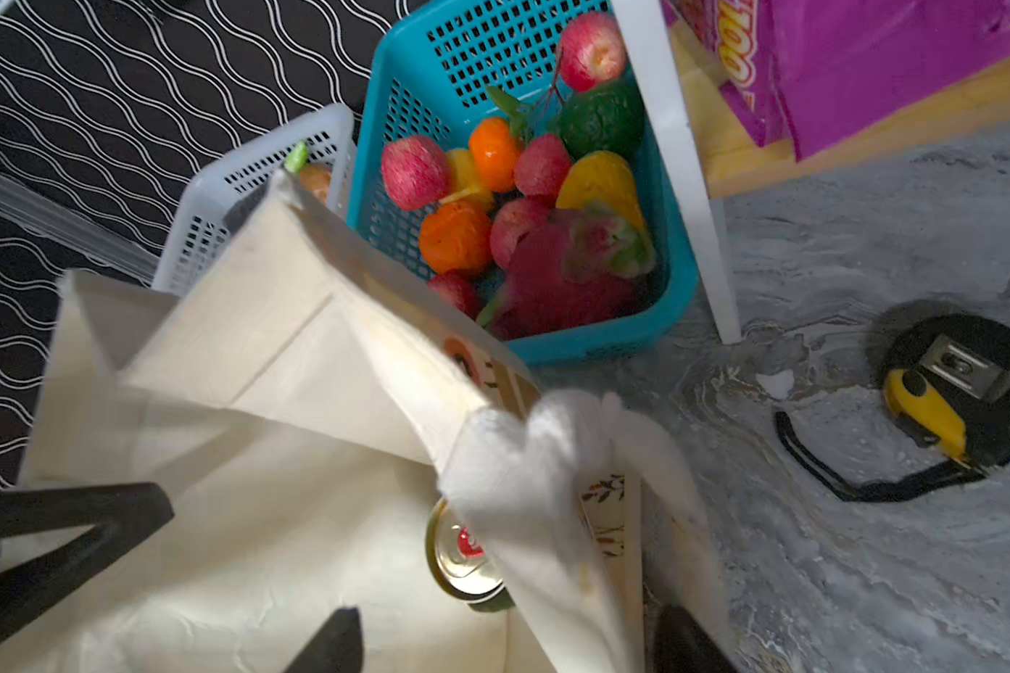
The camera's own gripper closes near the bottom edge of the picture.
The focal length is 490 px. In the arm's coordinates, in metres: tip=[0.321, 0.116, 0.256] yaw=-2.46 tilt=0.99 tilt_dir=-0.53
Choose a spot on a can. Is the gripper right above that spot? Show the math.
Can: pixel (462, 568)
Going straight down, the gripper lands at: (692, 609)
Error right in the image ≈ -0.092 m
Error up in the image ≈ 0.020 m
Image right, in the arm's axes = (cos(yaw), sin(yaw)) = (cos(-2.46), sin(-2.46)) = (-0.777, -0.630)
Image up, in the arm's axes = (-sin(yaw), cos(yaw)) = (0.630, -0.777)
Move = error right * image right + error up * image up = -0.092 * (-0.777, -0.630) + 0.020 * (0.630, -0.777) = (0.084, 0.042) m
Goal = tip + move = (0.321, 0.116) + (0.084, 0.042) = (0.405, 0.158) m
Length of the move = sqrt(0.084^2 + 0.042^2) = 0.094 m
Lined up (within 0.02 m)? 0.094 >= 0.02, so no
